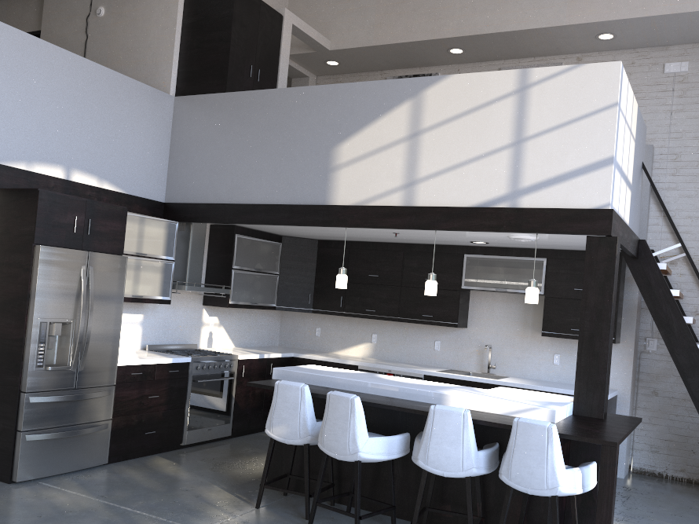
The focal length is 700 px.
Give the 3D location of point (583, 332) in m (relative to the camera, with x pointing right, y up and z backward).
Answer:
(1.73, -0.52, -5.10)

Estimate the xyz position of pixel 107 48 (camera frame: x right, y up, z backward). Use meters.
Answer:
(-2.66, 2.34, -7.76)

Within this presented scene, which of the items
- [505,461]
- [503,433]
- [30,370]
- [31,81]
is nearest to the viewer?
[505,461]

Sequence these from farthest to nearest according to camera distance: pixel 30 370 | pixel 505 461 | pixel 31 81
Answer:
pixel 31 81 → pixel 30 370 → pixel 505 461

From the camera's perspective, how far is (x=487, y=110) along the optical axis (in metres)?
5.62

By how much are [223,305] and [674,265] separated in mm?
4851

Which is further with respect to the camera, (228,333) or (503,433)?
(228,333)

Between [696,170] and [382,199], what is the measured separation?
3.64 metres

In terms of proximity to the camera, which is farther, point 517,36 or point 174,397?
point 517,36

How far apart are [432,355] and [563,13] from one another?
13.0 ft

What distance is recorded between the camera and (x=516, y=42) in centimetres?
786

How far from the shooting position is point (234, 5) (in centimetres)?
704

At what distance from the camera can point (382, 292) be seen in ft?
26.7

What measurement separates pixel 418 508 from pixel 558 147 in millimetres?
2859

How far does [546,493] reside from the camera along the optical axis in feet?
13.3

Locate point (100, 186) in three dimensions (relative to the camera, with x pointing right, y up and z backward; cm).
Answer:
(-229, 69, -647)

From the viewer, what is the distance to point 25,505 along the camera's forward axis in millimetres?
4645

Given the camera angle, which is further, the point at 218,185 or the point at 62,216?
the point at 218,185

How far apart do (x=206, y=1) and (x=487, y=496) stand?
5.50m

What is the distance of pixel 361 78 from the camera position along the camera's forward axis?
369 inches

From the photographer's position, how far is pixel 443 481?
193 inches

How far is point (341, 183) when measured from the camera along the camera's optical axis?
621 cm

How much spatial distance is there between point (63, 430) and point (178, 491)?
40.5 inches
